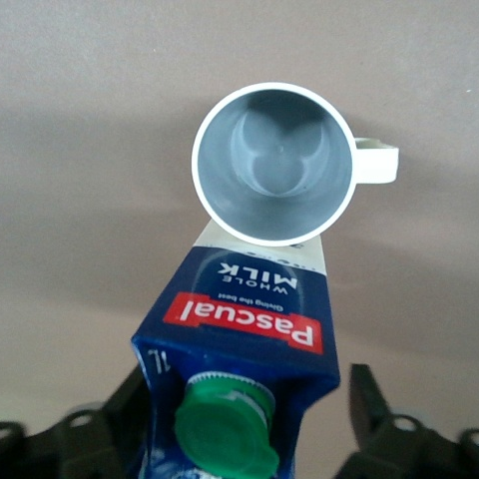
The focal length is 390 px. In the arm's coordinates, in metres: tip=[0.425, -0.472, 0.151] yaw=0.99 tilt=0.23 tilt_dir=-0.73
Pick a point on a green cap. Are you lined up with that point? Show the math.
Green cap: pixel (226, 411)
Where the gripper would land: (254, 390)
Offset right in the picture ≈ -0.003 m
Offset up in the picture ≈ 0.025 m (measured parallel to the ground, though from here the point appears below the landing spot)
Picture right, in the arm's axes = (cos(yaw), sin(yaw)) = (cos(0.99), sin(0.99)) = (0.549, 0.836)
Picture up, in the arm's axes = (-sin(yaw), cos(yaw)) = (-0.836, 0.549)
Move = offset right × picture right + offset up × picture up = -0.003 × (0.549, 0.836) + 0.025 × (-0.836, 0.549) = (-0.023, 0.011) m
Goal = tip + move = (0.425, -0.472) + (-0.023, 0.011) = (0.402, -0.461) m
Length of the move = √((-0.023)² + 0.011²) = 0.025 m
Lined up (within 0.02 m)? 0.025 ≥ 0.02, so no
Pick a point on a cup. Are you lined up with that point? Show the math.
Cup: pixel (278, 160)
Where the gripper would land: (254, 390)
Offset right in the picture ≈ 0.007 m
Offset up in the picture ≈ 0.080 m
Picture right, in the arm's axes = (cos(yaw), sin(yaw)) = (cos(0.99), sin(0.99)) = (0.549, 0.836)
Picture up, in the arm's axes = (-sin(yaw), cos(yaw)) = (-0.836, 0.549)
Move = offset right × picture right + offset up × picture up = 0.007 × (0.549, 0.836) + 0.080 × (-0.836, 0.549) = (-0.063, 0.050) m
Goal = tip + move = (0.425, -0.472) + (-0.063, 0.050) = (0.362, -0.422) m
Length of the move = √((-0.063)² + 0.050²) = 0.080 m
Lined up (within 0.02 m)? 0.080 ≥ 0.02, so no
